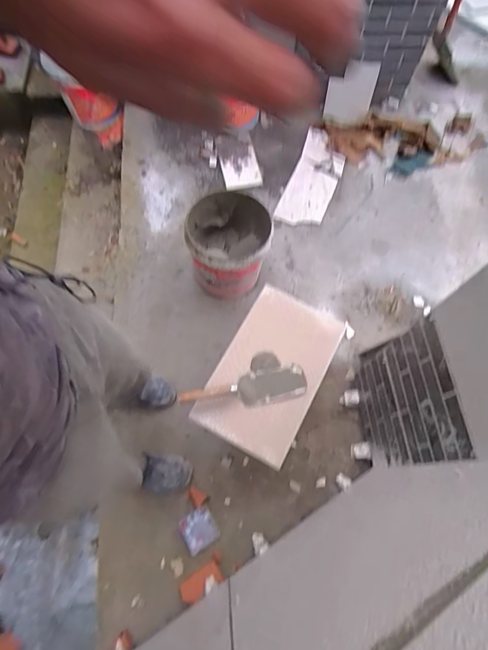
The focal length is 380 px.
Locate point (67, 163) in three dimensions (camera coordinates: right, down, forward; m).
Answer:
(-0.961, -0.876, 2.086)

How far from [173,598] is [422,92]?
9.302 ft

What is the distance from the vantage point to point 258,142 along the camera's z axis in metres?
2.025

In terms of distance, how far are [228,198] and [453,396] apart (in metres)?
1.013

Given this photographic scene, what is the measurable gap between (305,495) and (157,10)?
4.724ft

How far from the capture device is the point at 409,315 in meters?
1.605

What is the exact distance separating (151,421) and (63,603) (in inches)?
46.60

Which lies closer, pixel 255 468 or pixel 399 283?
pixel 255 468

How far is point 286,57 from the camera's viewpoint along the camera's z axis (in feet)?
0.427

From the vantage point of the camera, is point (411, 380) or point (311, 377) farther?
point (311, 377)

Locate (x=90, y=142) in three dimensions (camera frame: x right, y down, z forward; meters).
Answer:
(-0.846, -1.005, 2.110)

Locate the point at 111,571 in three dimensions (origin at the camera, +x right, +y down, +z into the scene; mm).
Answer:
(-431, 805, 1250)

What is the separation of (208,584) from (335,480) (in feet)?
1.733

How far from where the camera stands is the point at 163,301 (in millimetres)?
1587

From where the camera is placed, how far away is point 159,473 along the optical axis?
1.319 meters

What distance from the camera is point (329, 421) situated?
4.892 ft

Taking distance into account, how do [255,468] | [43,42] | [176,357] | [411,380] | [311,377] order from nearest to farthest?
1. [43,42]
2. [411,380]
3. [311,377]
4. [255,468]
5. [176,357]

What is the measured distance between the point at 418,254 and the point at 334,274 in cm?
40.7

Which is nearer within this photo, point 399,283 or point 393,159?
point 399,283

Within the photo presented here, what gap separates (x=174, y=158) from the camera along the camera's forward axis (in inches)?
77.87

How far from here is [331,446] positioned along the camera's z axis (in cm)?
143.0

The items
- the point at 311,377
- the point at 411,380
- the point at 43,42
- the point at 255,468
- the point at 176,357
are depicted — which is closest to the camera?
the point at 43,42

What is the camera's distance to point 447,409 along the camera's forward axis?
0.894 meters
